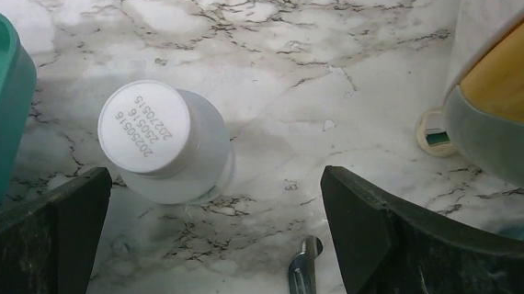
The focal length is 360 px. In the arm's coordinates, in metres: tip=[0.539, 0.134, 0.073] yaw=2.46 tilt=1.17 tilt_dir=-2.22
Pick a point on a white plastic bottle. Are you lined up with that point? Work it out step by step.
White plastic bottle: pixel (165, 137)
Where the gripper would land, going straight down: (215, 173)
Error right in the picture ≈ -0.010 m
Error up in the picture ≈ 0.003 m
Picture right, in the arm's axes = (cos(yaw), sin(yaw)) = (cos(2.46), sin(2.46)) = (-0.777, 0.630)
Picture up, in the arm's axes = (-sin(yaw), cos(yaw)) = (-0.630, -0.777)
Move = error right × picture right + error up × picture up = -0.010 × (-0.777, 0.630) + 0.003 × (-0.630, -0.777) = (0.006, -0.009) m
Target = tip + move = (0.539, 0.134) + (0.006, -0.009) = (0.545, 0.125) m
Distance to move = √(0.006² + (-0.009)²) = 0.011 m
Lined up (within 0.02 m)? 0.011 < 0.02, so yes
